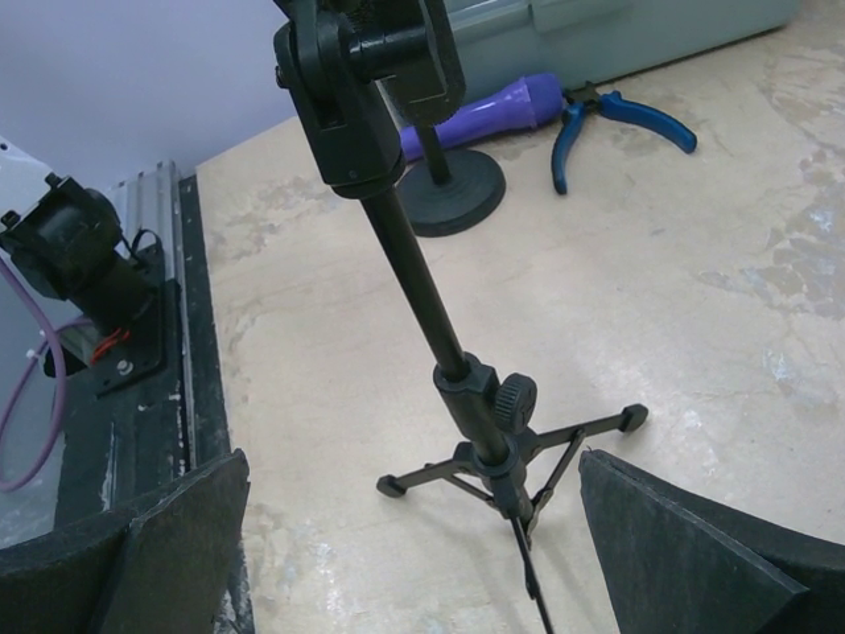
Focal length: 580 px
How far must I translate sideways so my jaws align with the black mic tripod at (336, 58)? 16 millimetres left
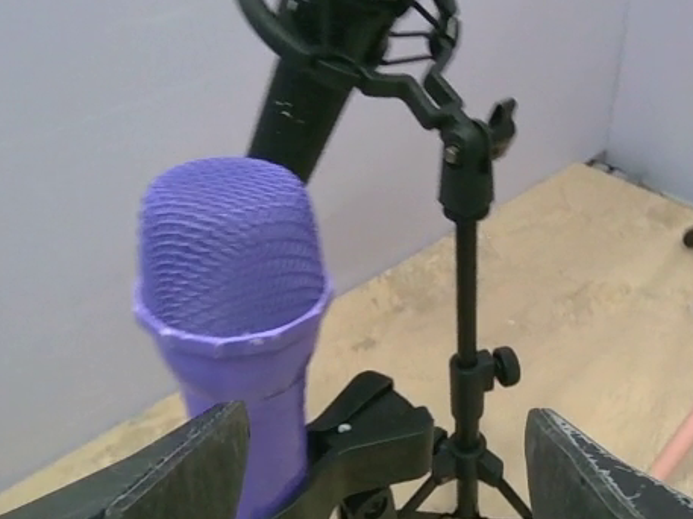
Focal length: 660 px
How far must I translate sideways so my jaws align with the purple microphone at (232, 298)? 36 millimetres left
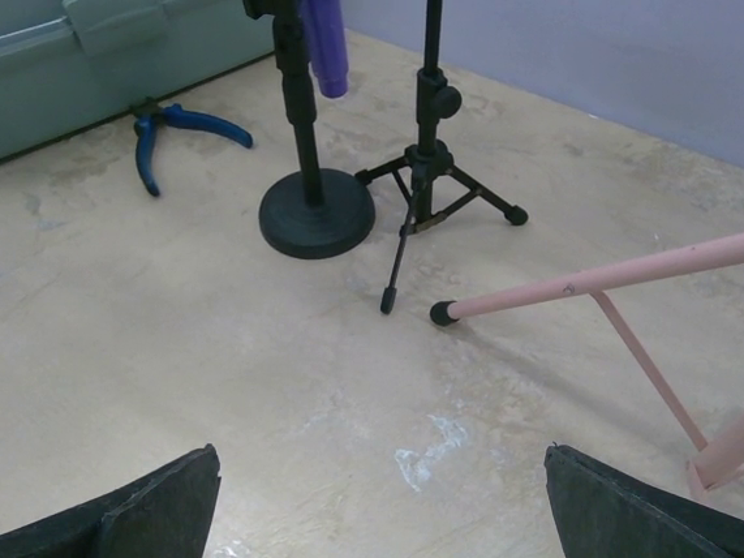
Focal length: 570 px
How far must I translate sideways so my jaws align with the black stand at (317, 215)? 60 millimetres left
